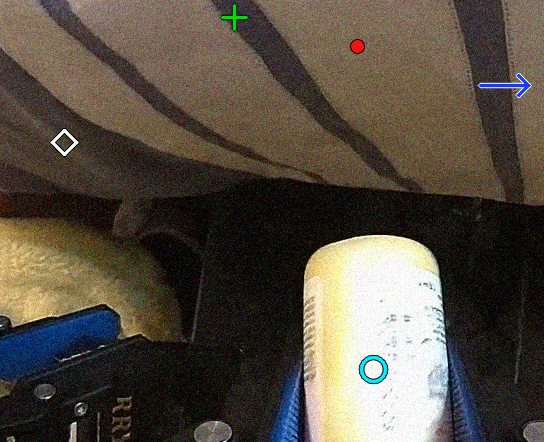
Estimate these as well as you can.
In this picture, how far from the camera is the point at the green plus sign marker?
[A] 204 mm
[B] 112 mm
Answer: B
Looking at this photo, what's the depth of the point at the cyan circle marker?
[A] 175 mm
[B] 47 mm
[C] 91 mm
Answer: C
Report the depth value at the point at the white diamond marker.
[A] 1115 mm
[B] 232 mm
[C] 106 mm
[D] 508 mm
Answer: B
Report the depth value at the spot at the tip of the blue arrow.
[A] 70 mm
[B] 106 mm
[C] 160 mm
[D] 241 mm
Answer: B
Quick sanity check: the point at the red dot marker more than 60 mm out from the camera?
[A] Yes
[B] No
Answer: A
